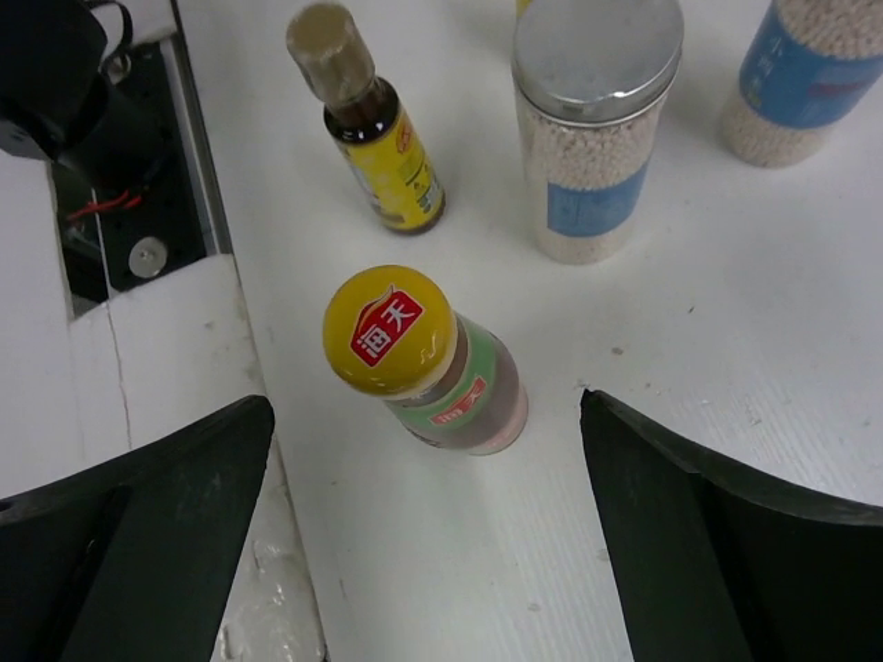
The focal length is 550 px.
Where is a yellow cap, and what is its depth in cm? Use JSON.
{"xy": [391, 320], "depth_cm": 12.9}
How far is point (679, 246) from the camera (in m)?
0.308
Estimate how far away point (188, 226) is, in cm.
37.4
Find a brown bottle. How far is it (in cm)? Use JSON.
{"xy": [366, 117], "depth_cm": 23.7}
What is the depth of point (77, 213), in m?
0.401
